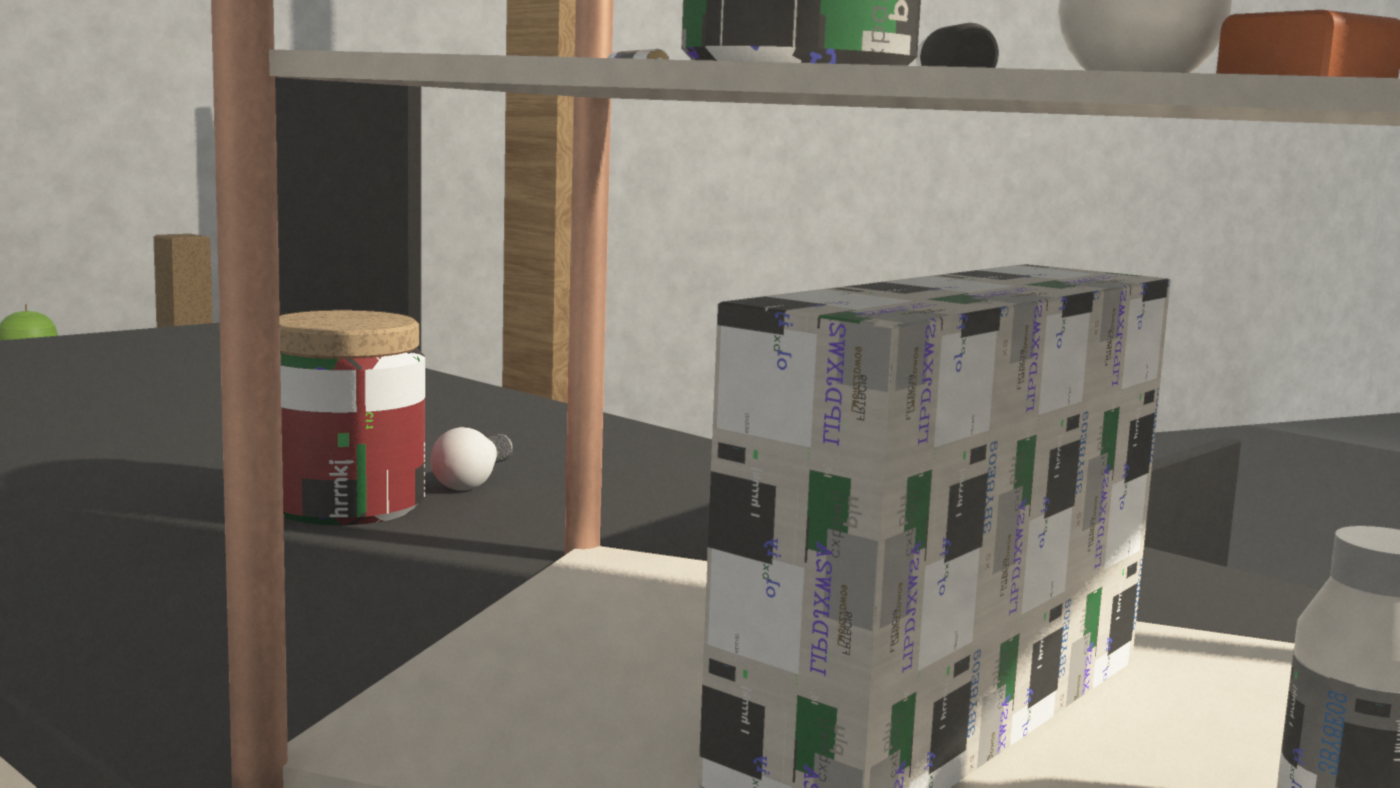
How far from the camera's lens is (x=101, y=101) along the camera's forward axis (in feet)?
10.461

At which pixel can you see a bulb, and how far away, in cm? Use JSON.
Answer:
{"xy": [467, 457], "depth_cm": 81.8}

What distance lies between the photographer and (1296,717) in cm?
43.5

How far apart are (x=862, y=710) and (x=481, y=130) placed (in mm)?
3308

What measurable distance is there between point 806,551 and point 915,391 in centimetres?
5.8

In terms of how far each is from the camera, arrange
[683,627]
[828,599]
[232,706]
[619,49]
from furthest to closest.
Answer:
[619,49], [683,627], [232,706], [828,599]

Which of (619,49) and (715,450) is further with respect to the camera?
(619,49)

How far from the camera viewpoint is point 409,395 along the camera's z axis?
0.764m

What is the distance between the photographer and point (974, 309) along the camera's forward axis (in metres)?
0.435

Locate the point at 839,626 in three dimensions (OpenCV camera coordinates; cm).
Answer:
(4.1, 6.8, 41.8)

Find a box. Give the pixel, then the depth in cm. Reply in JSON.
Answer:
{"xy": [922, 519], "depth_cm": 42.3}

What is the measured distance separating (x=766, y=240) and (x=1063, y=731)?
3526mm

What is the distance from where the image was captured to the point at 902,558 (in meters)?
0.417

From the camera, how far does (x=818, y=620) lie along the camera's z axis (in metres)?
0.422

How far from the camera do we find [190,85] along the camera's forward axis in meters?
3.263

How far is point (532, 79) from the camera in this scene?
39.6 cm

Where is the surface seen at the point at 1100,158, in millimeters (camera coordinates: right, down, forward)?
(1259, -740, 4462)

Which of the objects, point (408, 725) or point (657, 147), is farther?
point (657, 147)

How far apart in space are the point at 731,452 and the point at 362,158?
2.511 m
